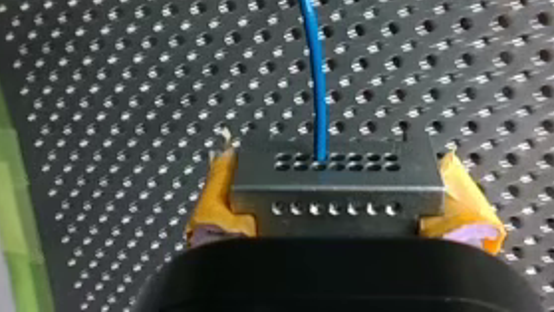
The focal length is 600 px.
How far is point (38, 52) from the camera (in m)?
0.417
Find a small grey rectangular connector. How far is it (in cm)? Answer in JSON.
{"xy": [364, 193], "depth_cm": 12.4}
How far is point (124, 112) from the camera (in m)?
0.411
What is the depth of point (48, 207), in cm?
45.8
